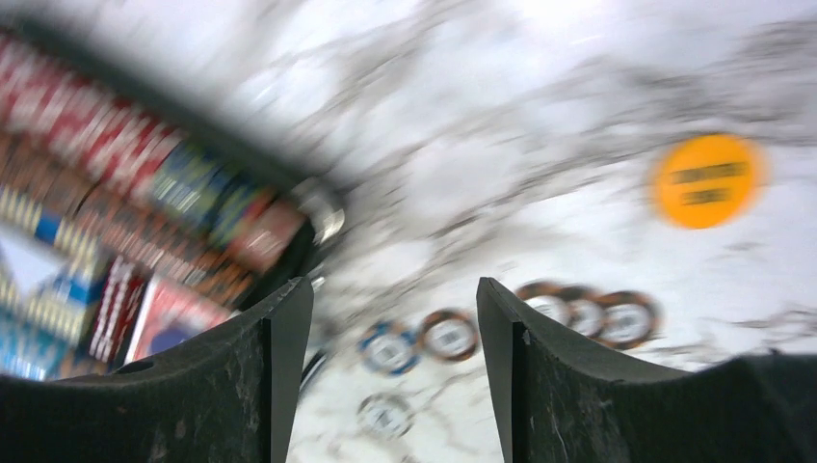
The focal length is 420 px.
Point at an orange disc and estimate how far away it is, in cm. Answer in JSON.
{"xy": [706, 180], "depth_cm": 20.7}
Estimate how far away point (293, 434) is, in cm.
33.1
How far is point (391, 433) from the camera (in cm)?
31.4
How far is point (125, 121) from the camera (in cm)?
20.3
